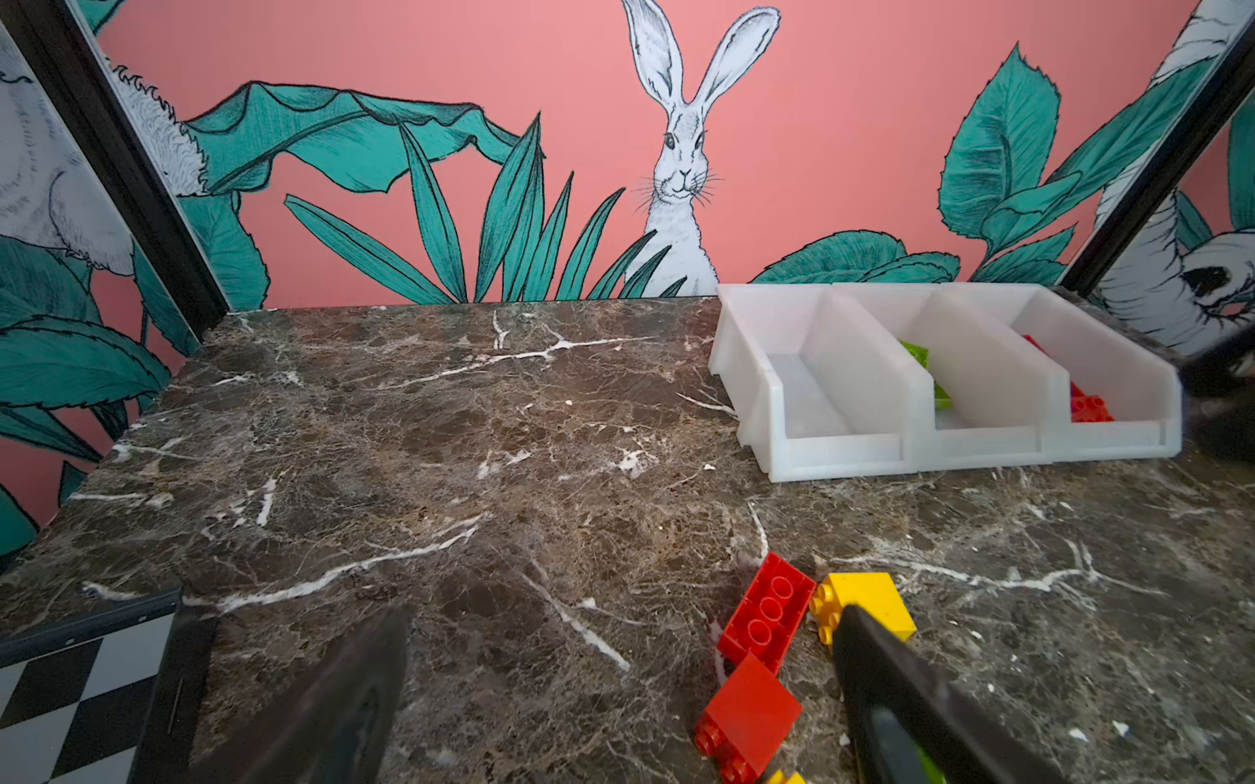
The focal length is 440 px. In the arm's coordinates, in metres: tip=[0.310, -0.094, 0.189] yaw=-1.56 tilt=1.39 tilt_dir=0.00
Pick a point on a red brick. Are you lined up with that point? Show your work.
Red brick: pixel (768, 613)
Spot straight below the gripper: below the picture
Gap right in the picture: about 0.103 m
Gap up in the picture: about 0.085 m
Picture right, in the arm's axes = (cos(yaw), sin(yaw)) = (cos(-1.56), sin(-1.56)) = (0.011, -1.000)
Picture up, in the arm's axes = (-sin(yaw), cos(yaw)) = (1.000, 0.011)
Move = gap right * picture right + gap up * picture up = 0.103 * (0.011, -1.000) + 0.085 * (1.000, 0.011) = (0.086, -0.102) m
Target = tip + move = (0.310, -0.094) + (0.086, -0.102) = (0.396, -0.196) m
Distance to move = sqrt(0.086^2 + (-0.102)^2) = 0.133 m
Lined up (within 0.02 m)? 0.133 >= 0.02, so no
